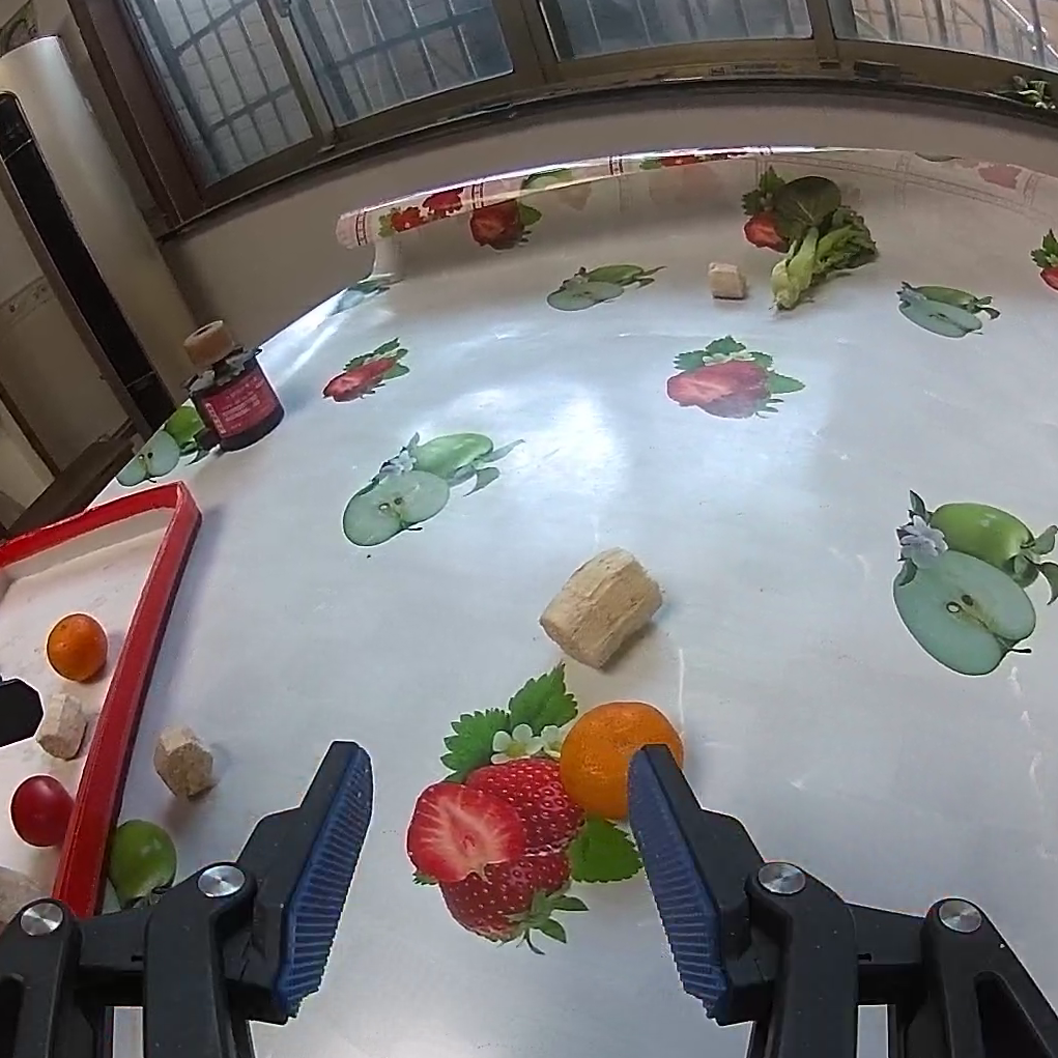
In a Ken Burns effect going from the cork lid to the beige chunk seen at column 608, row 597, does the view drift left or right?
Right.
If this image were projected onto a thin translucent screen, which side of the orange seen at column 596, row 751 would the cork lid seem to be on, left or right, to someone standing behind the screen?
Right.
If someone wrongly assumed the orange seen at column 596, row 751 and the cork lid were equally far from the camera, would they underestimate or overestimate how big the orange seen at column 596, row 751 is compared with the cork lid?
Overestimate.
